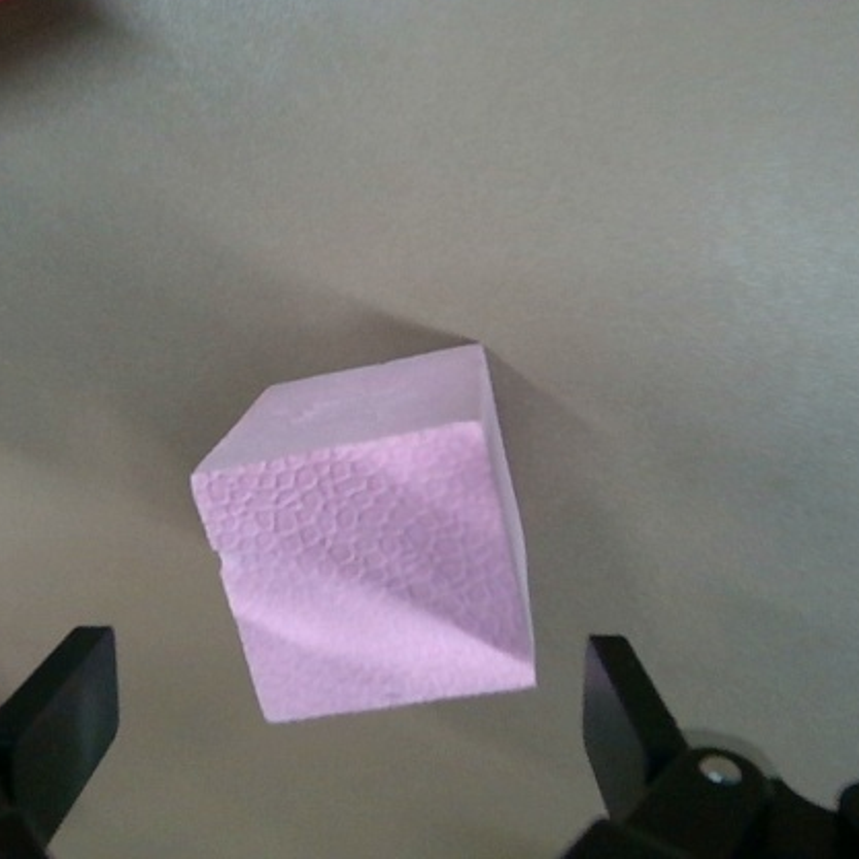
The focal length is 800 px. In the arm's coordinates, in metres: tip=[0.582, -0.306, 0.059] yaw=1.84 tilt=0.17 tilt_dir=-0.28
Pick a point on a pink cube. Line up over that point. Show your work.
Pink cube: at (367, 561)
Spot straight below the gripper: (353, 668)
Gap right in the picture ≈ 0.004 m
Gap up in the picture ≈ 0.025 m
Picture right, in the arm's axes = (cos(yaw), sin(yaw)) = (cos(1.84), sin(1.84)) = (-0.266, 0.964)
Picture up, in the arm's axes = (-sin(yaw), cos(yaw)) = (-0.964, -0.266)
Move = gap right × picture right + gap up × picture up = 0.004 × (-0.266, 0.964) + 0.025 × (-0.964, -0.266) = (-0.025, -0.003) m
New position = tip + move = (0.582, -0.306) + (-0.025, -0.003) = (0.557, -0.309) m
Distance to move = √((-0.025)² + (-0.003)²) = 0.025 m
Lined up already (within 0.02 m)? 0.025 ≥ 0.02, so no
